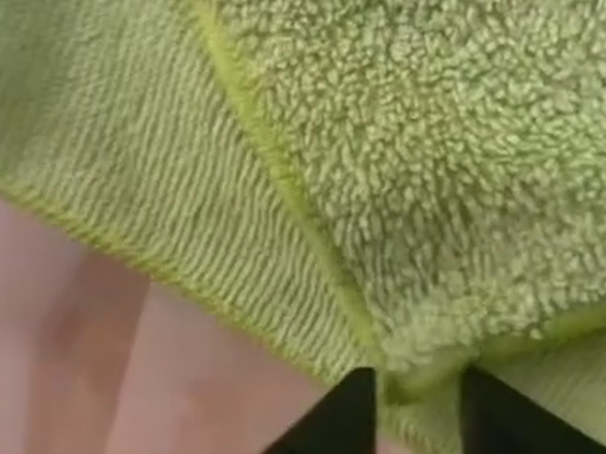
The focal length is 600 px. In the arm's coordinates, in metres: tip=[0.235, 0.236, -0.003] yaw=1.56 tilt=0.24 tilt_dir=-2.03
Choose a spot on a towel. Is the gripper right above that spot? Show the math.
Towel: at (564, 169)
Going straight down, the gripper lands at: (430, 395)
Error right in the image ≈ 0.021 m
Error up in the image ≈ 0.041 m
Image right, in the arm's axes = (cos(yaw), sin(yaw)) = (cos(1.56), sin(1.56)) = (0.011, 1.000)
Image up, in the arm's axes = (-sin(yaw), cos(yaw)) = (-1.000, 0.011)
Move = error right · image right + error up · image up = 0.021 · (0.011, 1.000) + 0.041 · (-1.000, 0.011) = (-0.041, 0.021) m
New position = tip + move = (0.235, 0.236) + (-0.041, 0.021) = (0.194, 0.257) m
Length of the move = √((-0.041)² + 0.021²) = 0.046 m
Lined up (within 0.02 m)? 0.046 ≥ 0.02, so no
